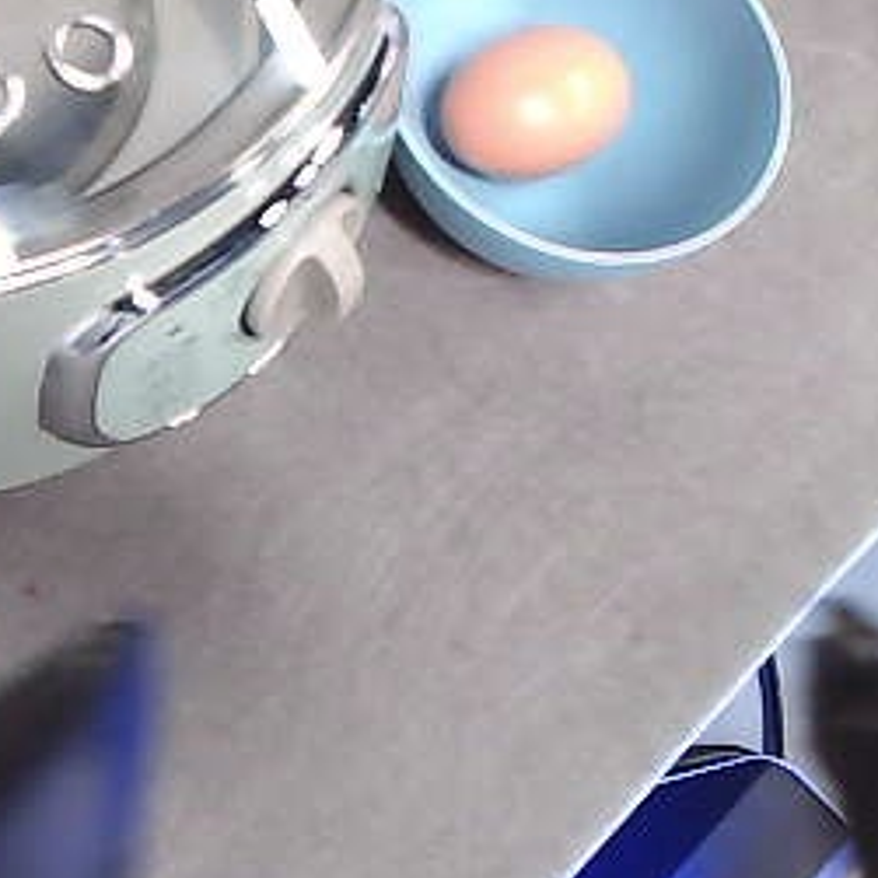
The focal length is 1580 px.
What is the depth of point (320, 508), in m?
0.433
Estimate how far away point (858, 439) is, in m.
0.477
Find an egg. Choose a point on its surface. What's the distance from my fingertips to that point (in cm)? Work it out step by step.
Where the fingertips would meet: at (479, 654), depth ≈ 13.3 cm
Egg: at (543, 96), depth ≈ 44.9 cm
Ahead = object depth − fingertip depth = 44.9 − 13.3 = 31.6 cm
Right of the fingertips ≈ 1.8 cm
Down from the fingertips ≈ -9.4 cm
Distance = √(ahead² + right² + down²) = √(31.6² + 1.8² + (-9.4)²) = 33.0 cm
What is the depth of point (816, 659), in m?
0.133
